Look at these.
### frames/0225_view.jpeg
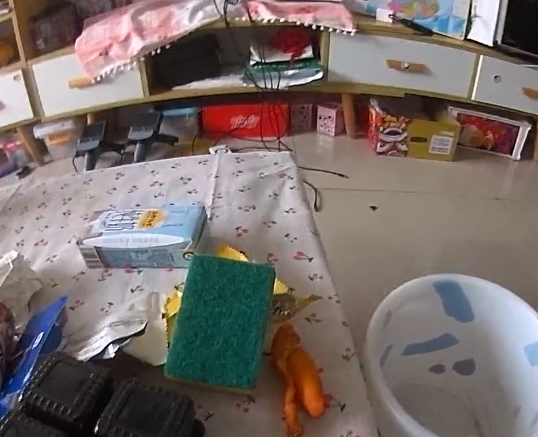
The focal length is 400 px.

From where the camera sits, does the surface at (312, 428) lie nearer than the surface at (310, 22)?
yes
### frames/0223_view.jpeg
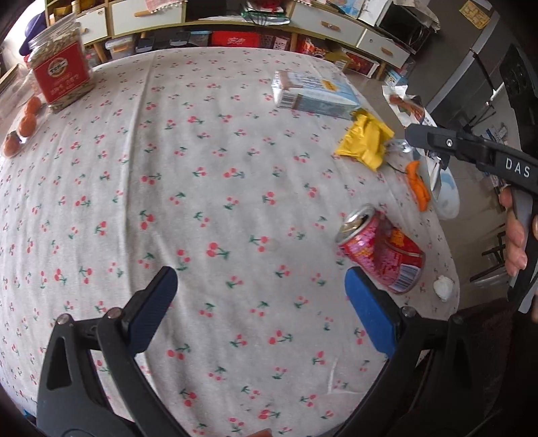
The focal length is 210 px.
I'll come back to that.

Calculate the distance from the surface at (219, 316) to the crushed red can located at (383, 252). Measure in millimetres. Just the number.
146
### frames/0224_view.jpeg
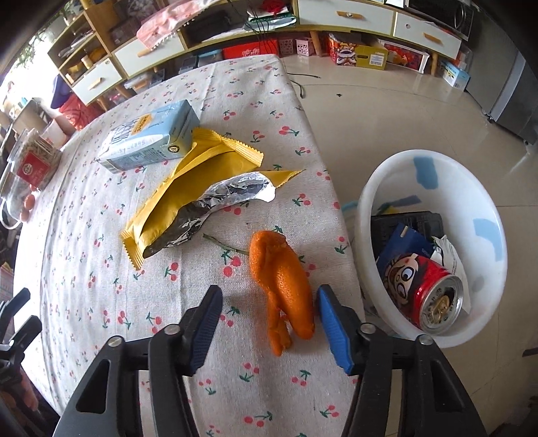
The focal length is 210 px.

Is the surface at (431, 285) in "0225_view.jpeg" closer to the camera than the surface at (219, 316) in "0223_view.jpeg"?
no
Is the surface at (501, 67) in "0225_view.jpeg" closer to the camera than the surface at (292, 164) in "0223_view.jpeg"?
no
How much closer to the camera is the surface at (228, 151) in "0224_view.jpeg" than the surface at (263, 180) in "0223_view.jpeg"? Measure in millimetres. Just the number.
52
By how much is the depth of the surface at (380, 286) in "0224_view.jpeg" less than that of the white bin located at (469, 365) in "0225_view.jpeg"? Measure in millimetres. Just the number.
264
